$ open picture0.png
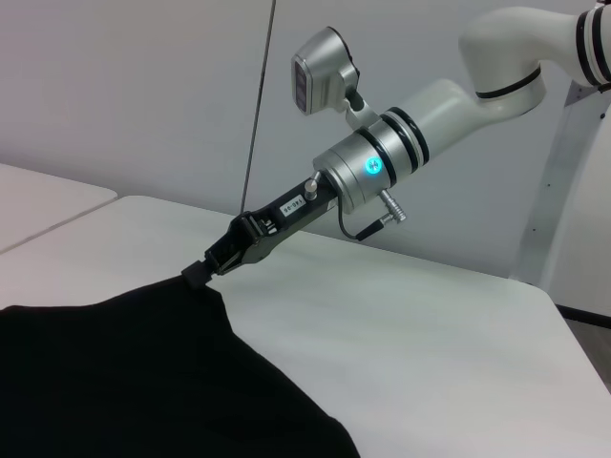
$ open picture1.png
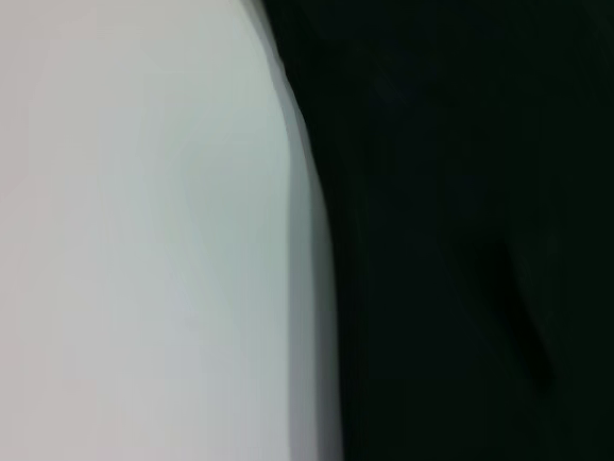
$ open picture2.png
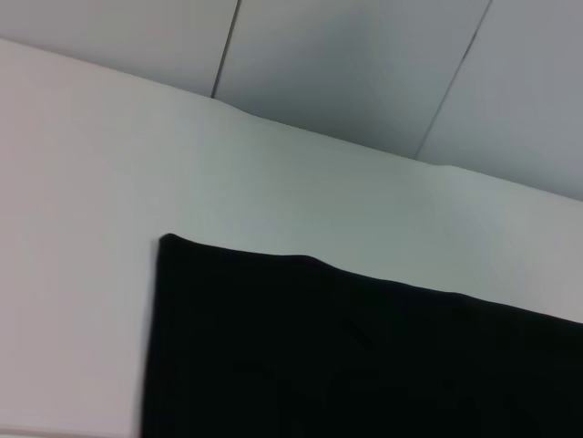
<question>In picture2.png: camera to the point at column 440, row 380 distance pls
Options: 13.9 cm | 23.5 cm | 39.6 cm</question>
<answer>39.6 cm</answer>
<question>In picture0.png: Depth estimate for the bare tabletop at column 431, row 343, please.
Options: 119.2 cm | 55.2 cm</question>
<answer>55.2 cm</answer>
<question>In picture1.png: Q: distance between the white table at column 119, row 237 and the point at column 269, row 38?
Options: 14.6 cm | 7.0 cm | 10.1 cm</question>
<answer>14.6 cm</answer>
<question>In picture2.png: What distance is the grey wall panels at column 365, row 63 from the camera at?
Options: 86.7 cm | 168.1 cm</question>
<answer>86.7 cm</answer>
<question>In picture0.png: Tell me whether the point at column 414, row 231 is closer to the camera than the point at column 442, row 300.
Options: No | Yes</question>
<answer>No</answer>
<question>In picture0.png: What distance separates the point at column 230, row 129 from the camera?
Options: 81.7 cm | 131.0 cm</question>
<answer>81.7 cm</answer>
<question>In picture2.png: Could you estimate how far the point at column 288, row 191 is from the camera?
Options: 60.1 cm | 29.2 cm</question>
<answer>60.1 cm</answer>
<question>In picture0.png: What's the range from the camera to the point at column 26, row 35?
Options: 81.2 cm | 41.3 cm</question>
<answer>81.2 cm</answer>
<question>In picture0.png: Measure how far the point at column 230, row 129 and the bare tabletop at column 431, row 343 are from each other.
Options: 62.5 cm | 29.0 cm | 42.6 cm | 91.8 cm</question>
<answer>42.6 cm</answer>
